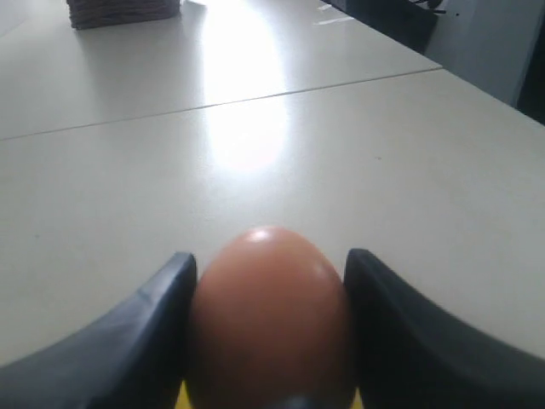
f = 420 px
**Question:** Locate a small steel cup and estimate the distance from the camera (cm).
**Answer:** I'd need a view that shows the small steel cup, and this one doesn't.

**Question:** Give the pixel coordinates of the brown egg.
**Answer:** (268, 316)

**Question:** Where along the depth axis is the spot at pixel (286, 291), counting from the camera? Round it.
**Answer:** Its depth is about 9 cm.

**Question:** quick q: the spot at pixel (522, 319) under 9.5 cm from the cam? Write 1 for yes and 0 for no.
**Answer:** 0

